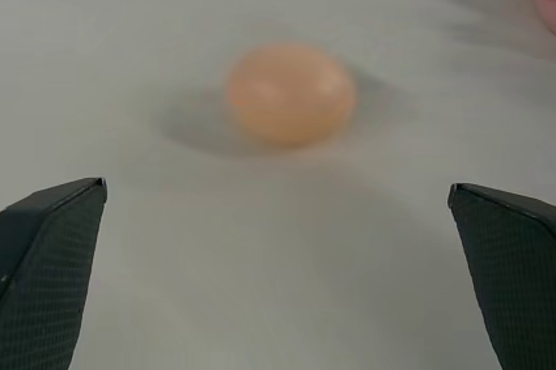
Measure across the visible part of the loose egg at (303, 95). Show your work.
Real size ~ 4.9 cm
Opposite edges: (225, 95), (355, 95)
Size in pixels = 355 - 225 = 130 px
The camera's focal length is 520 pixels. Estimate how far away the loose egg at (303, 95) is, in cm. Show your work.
Depth = focal length * real size / size in pixels = 520 * 4.9 / 130 = 19.6 cm
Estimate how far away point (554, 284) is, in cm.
7.1
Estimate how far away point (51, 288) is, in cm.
7.3
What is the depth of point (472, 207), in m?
0.10
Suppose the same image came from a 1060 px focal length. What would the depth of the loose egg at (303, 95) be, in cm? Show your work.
Depth = focal length * real size / size in pixels = 1060 * 4.9 / 130 = 40.0 cm
